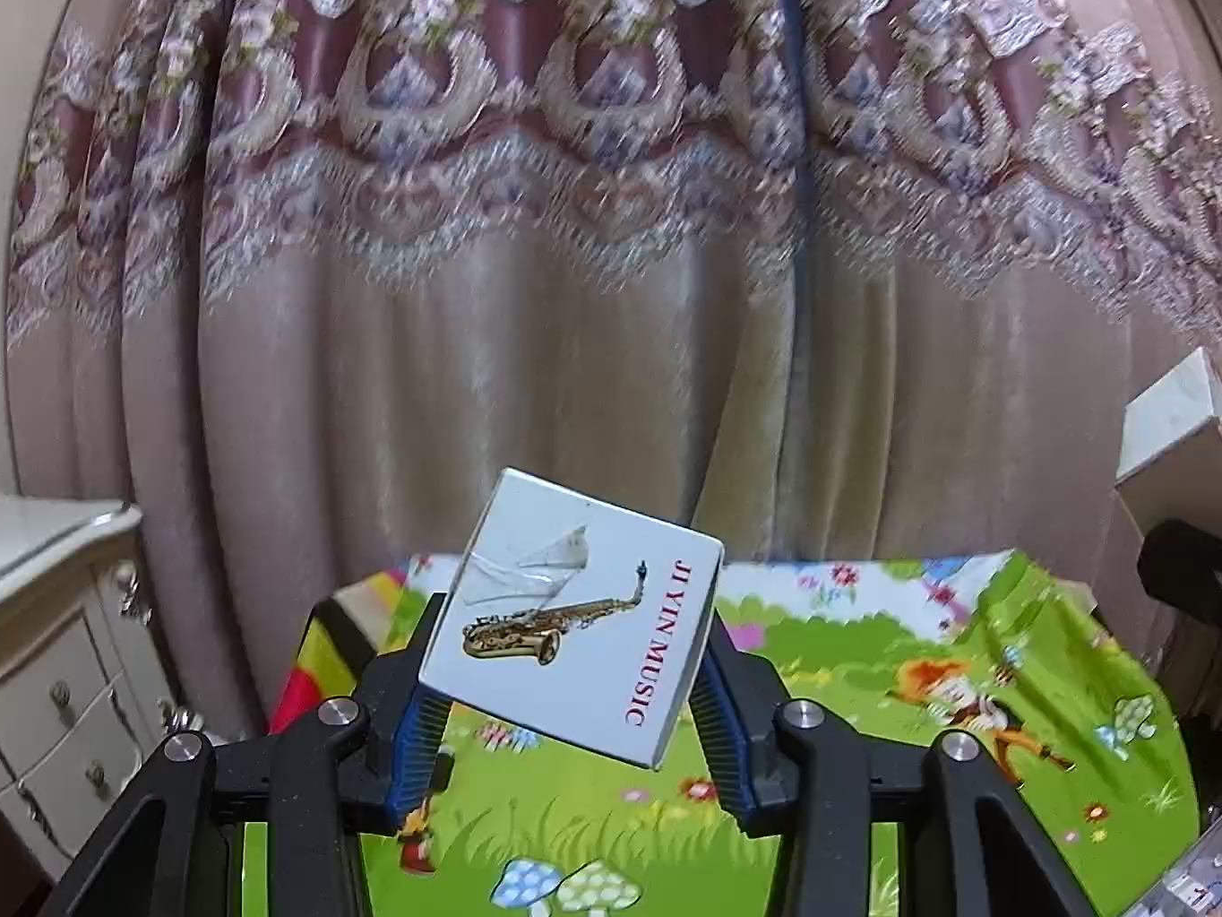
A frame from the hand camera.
<question>Is the width of the saxophone box above 2.1 cm? Answer in JSON.</question>
<answer>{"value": true}</answer>
<question>Nearer to camera: the saxophone box, or the cartoon mat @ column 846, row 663? Answer in JSON.</question>
<answer>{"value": "saxophone box"}</answer>
<question>The cartoon mat from the saxophone box @ column 578, row 618, distance in cm? Answer in JSON.</question>
<answer>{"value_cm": 63.5}</answer>
